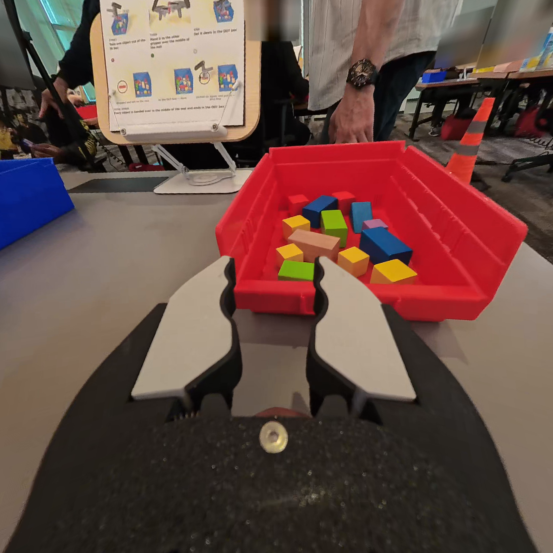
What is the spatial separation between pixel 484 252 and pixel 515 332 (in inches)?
3.64

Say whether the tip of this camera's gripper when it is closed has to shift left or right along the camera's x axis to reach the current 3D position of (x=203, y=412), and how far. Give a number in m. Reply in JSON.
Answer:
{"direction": "left", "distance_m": 0.017}

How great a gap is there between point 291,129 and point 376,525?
2074 mm

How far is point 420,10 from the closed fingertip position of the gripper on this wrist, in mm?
769

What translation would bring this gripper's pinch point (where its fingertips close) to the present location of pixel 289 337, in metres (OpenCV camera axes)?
(0.013, 0.068, 0.079)

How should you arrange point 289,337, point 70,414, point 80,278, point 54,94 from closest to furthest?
point 70,414 → point 289,337 → point 80,278 → point 54,94

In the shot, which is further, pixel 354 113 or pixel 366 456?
pixel 354 113

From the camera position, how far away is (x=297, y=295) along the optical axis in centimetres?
19.7

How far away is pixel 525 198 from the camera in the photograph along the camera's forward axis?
6.058ft

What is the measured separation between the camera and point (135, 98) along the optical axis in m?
0.457

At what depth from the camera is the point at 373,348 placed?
0.074 m

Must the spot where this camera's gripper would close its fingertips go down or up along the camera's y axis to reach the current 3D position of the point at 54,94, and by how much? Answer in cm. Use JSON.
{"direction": "up", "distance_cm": 74.9}

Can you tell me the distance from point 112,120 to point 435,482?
2.175ft

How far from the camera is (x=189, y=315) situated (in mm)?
85

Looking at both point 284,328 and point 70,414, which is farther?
point 284,328

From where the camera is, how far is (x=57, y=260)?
361 mm

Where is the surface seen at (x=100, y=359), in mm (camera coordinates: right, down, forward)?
(-165, 78, 218)

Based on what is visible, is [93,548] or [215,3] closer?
[93,548]

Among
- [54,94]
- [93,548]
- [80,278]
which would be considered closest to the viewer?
[93,548]

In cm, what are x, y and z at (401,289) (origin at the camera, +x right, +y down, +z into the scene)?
(10.0, 1.1, 18.4)

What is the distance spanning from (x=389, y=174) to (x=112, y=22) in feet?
1.943

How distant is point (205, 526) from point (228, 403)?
149 mm

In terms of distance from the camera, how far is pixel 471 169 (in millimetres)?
1505

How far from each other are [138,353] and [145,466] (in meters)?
0.034

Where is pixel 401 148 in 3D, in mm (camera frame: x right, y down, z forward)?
(192, -197, 357)

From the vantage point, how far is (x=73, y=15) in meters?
4.633

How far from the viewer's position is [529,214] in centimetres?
165.7
